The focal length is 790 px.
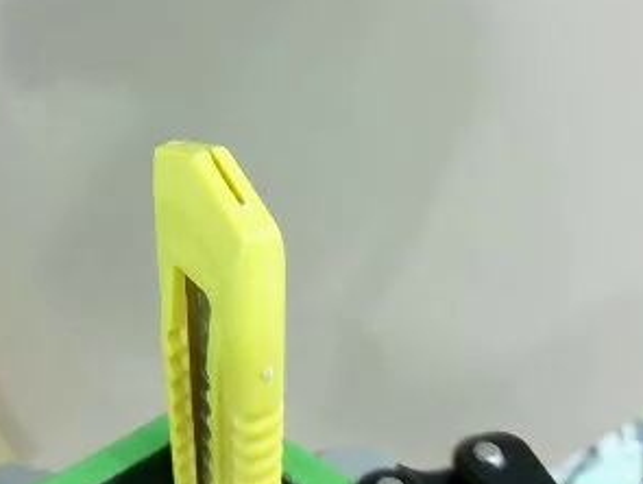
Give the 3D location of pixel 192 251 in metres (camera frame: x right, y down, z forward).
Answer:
(-0.016, 0.001, 0.097)

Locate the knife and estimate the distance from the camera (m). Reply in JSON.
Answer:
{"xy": [223, 380], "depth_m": 0.097}

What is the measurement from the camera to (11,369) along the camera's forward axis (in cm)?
34.7

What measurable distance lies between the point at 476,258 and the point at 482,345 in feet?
0.182

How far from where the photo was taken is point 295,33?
32.1 cm

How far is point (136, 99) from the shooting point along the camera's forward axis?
31.2 cm

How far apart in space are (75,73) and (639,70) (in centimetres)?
28.1

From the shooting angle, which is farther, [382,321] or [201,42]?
[382,321]

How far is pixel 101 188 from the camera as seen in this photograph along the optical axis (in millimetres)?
323

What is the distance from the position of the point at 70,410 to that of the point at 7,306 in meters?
0.066

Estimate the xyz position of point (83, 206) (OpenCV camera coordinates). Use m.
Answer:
(-0.101, -0.015, 0.324)

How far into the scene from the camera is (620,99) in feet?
1.273

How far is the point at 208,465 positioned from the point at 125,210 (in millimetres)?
232

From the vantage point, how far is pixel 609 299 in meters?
0.443

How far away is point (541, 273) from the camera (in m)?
0.417

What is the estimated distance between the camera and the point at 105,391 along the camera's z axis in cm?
36.6

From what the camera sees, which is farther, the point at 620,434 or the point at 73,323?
the point at 620,434

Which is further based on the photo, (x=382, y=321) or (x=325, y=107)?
(x=382, y=321)
